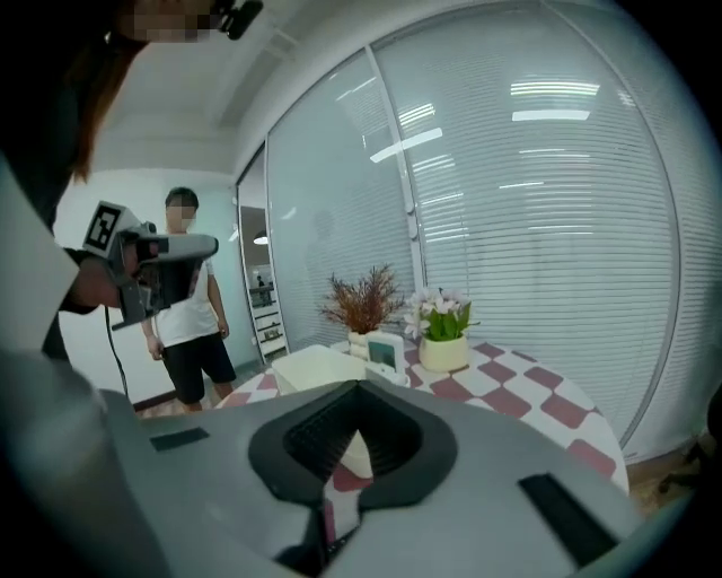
the point at column 244, row 309 further from lens than the point at column 438, row 231
Write 1 for yes and 0 for no.
Answer: 1
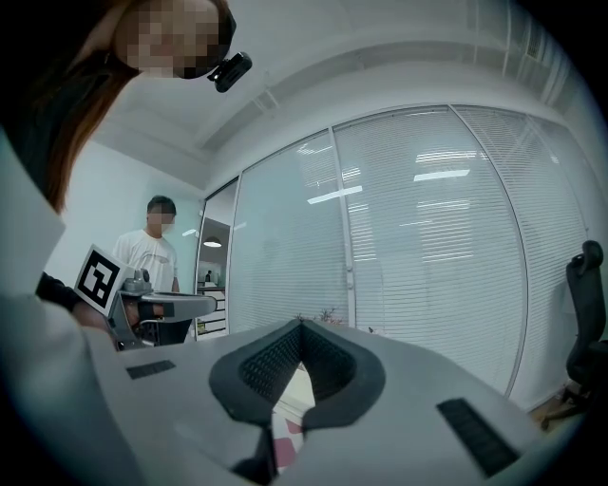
the point at column 272, row 176 further from lens than the point at column 320, row 140
Write 1 for yes and 0 for no.
Answer: 1
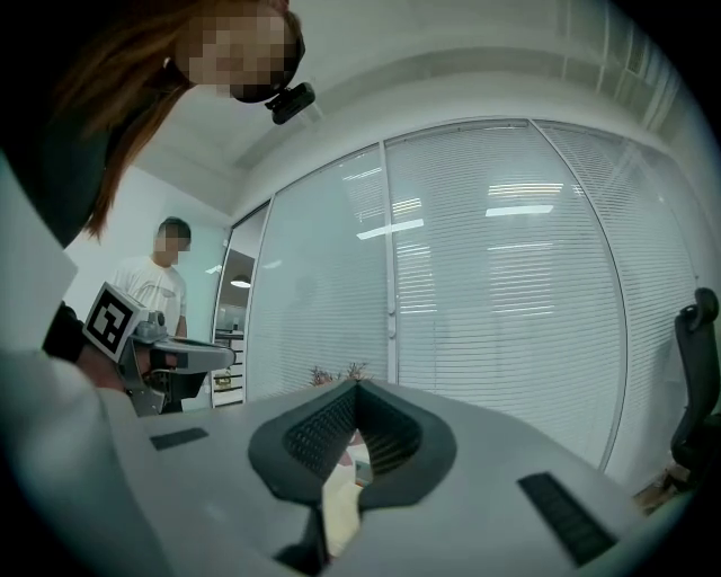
the point at column 481, row 343 further from lens than the point at column 239, row 220
Write 1 for yes and 0 for no.
Answer: 0
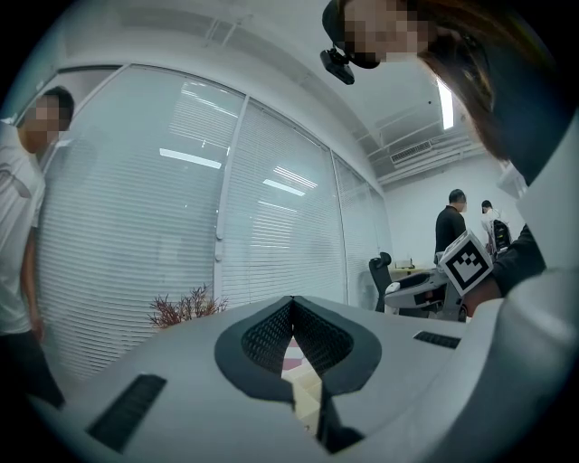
the point at column 323, row 161 further from lens than the point at column 317, row 282
Write 1 for yes and 0 for no.
Answer: 1
